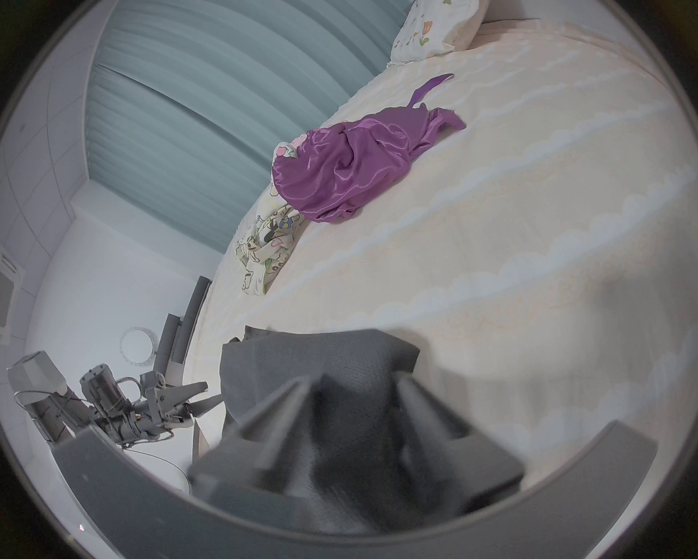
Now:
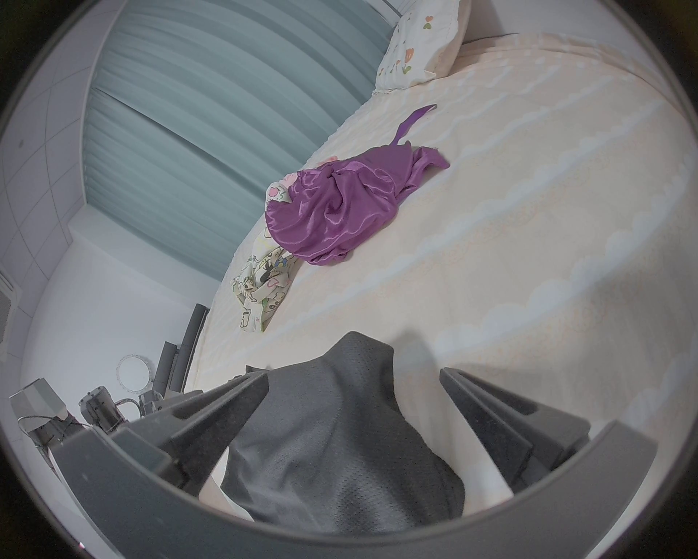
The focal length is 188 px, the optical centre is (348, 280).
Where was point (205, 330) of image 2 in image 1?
[207, 301]
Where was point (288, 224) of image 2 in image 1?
[295, 178]
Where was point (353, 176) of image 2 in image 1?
[365, 132]
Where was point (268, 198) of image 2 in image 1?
[276, 155]
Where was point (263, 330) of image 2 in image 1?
[265, 292]
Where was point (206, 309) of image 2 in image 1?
[209, 281]
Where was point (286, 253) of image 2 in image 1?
[292, 212]
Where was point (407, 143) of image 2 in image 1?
[422, 105]
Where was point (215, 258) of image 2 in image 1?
[219, 231]
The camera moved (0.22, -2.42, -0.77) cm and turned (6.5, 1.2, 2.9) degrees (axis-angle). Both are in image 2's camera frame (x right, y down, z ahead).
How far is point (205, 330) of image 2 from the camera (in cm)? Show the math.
Match in image 1: (207, 301)
Lens distortion: too large to triangulate
Depth by eye ≈ 99.4 cm
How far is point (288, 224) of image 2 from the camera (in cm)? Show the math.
Match in image 1: (295, 178)
Lens distortion: too large to triangulate
Depth by eye ≈ 22.7 cm
